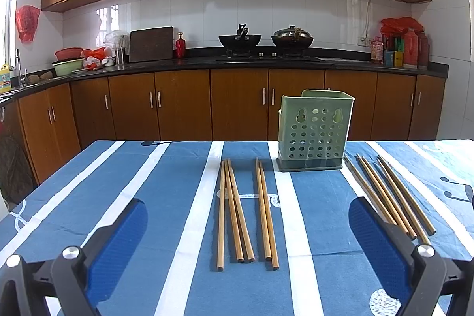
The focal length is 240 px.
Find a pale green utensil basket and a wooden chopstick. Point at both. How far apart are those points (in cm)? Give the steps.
Pale green utensil basket: at (315, 119), depth ≈ 40.8 cm
Wooden chopstick: at (236, 194), depth ≈ 36.4 cm
Offset across the image ≈ 17.7 cm
Depth offset = 40.8 - 36.4 = 4.4 cm
Straight-line distance = sqrt(offset across the image^2 + depth offset^2) = sqrt(17.7^2 + 4.4^2) = 18.2 cm
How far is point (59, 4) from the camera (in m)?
1.46
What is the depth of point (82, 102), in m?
1.51
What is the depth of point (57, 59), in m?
1.76
